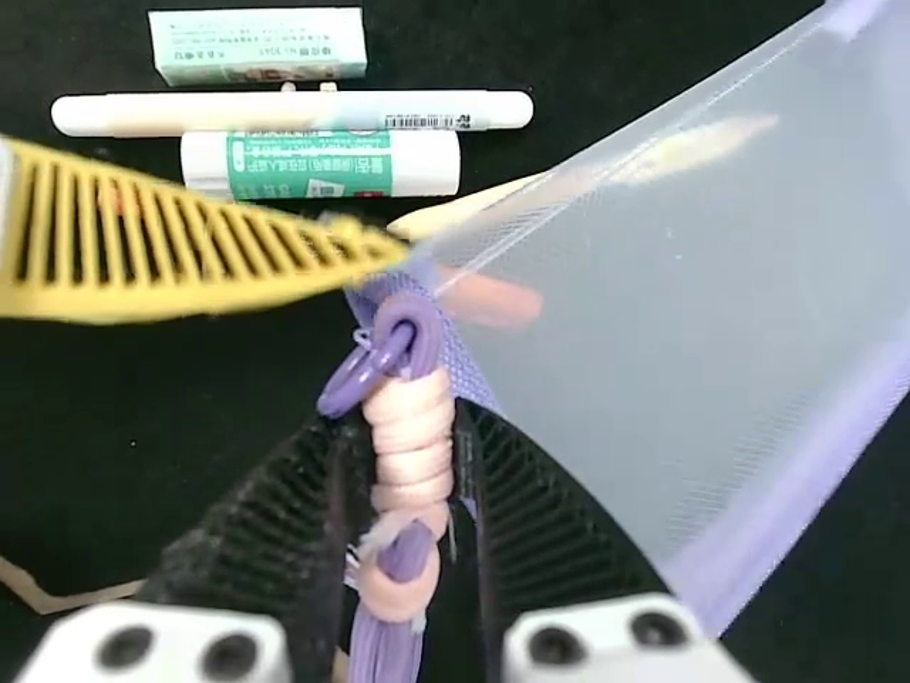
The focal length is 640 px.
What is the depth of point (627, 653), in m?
0.061
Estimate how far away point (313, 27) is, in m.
0.196
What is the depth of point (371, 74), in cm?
21.1
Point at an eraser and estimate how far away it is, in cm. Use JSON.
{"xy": [258, 43], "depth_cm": 19.4}
